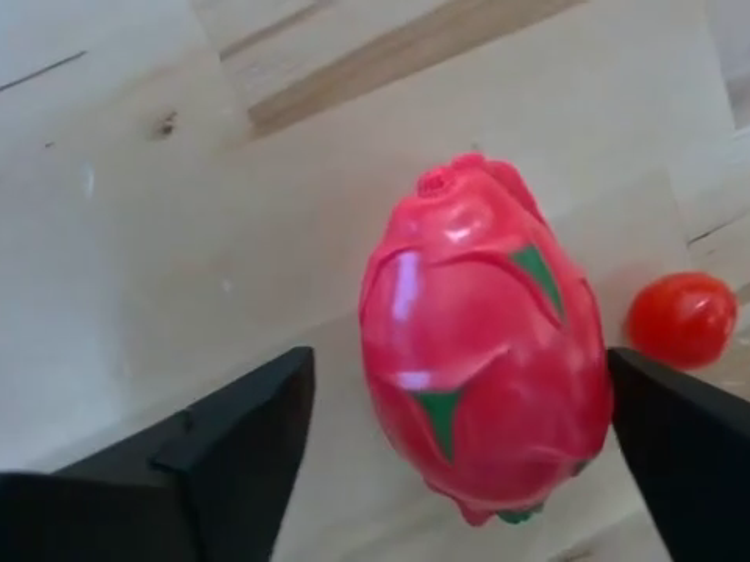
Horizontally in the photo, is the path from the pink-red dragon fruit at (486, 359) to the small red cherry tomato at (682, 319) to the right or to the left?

right

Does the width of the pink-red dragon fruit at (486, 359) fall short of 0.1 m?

yep

